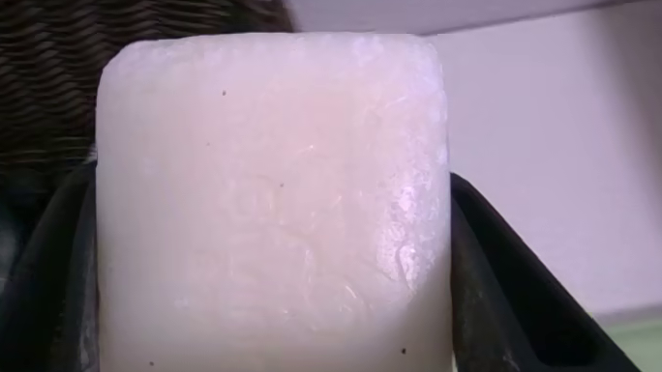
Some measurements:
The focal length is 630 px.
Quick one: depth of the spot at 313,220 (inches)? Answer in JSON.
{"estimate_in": 4.2}
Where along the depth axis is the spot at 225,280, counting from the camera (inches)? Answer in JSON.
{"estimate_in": 4.0}
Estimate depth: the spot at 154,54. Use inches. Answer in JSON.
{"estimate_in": 4.2}
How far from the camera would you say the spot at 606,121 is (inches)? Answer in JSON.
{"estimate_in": 13.8}
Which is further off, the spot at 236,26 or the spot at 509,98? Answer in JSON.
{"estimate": "spot at 509,98"}
